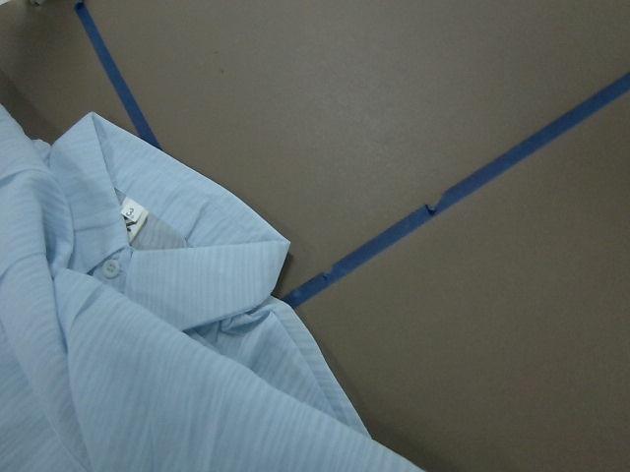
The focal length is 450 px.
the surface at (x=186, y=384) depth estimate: 0.240 metres
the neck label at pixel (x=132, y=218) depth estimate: 0.312 metres
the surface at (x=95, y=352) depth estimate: 0.254 metres
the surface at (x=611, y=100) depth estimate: 0.274 metres
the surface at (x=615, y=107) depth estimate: 0.272 metres
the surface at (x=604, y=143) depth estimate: 0.265 metres
